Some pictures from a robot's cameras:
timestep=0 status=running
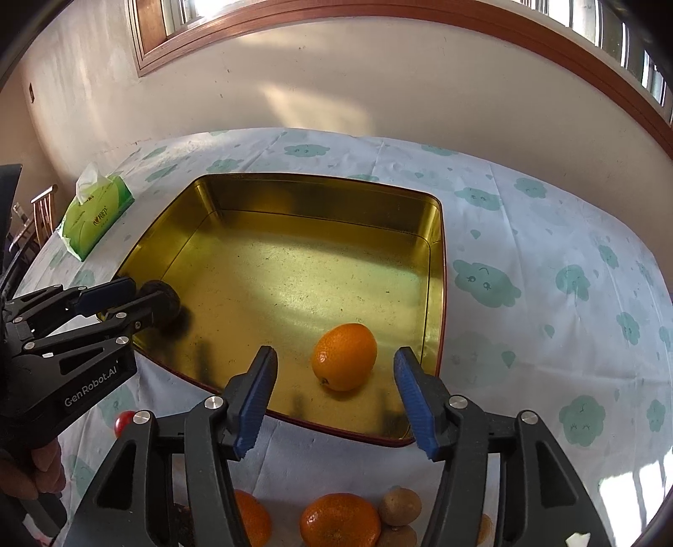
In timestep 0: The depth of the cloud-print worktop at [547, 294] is 7.1 inches.
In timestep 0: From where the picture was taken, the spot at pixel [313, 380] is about 6.2 inches away.
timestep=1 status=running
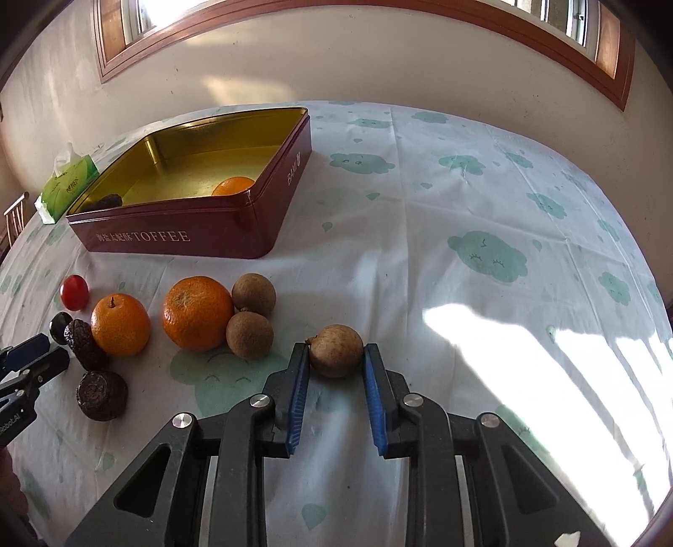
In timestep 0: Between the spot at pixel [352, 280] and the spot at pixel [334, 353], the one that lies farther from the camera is the spot at pixel [352, 280].
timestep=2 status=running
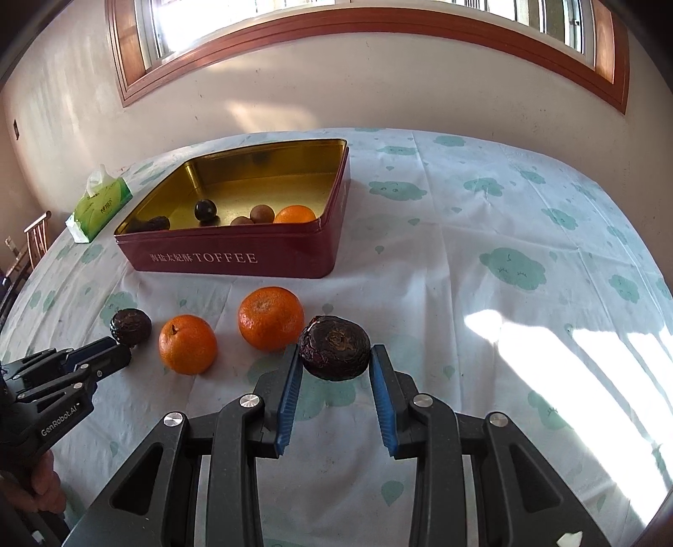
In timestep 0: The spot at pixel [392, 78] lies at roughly 13.9 inches from the camera.
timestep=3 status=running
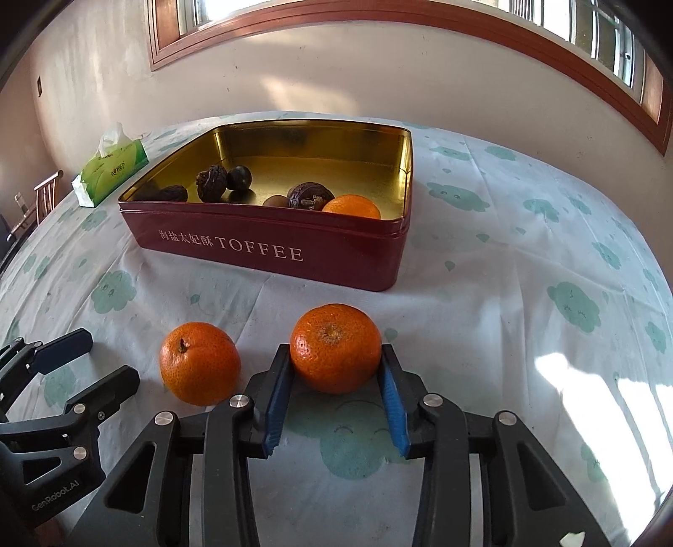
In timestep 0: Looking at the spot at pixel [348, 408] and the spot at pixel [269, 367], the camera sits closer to the spot at pixel [269, 367].
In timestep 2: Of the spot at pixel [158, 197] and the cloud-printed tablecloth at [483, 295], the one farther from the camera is the spot at pixel [158, 197].
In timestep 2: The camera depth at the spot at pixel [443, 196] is 10.2 inches.
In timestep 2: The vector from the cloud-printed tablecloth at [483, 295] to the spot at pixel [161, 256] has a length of 10.9 inches.
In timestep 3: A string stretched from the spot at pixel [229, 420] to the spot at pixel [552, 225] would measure 12.7 inches.
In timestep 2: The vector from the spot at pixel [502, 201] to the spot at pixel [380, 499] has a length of 12.3 inches.
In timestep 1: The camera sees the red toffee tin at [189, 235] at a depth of 6.0 inches.
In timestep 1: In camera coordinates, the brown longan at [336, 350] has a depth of 4.2 inches.
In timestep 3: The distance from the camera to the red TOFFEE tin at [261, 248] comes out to 5.9 inches.
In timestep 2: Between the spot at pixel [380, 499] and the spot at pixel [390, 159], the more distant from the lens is the spot at pixel [390, 159].
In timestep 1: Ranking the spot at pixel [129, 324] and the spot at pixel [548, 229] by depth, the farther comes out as the spot at pixel [548, 229].
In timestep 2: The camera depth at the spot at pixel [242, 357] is 6.3 inches.
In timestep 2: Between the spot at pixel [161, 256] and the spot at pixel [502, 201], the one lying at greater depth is the spot at pixel [502, 201].
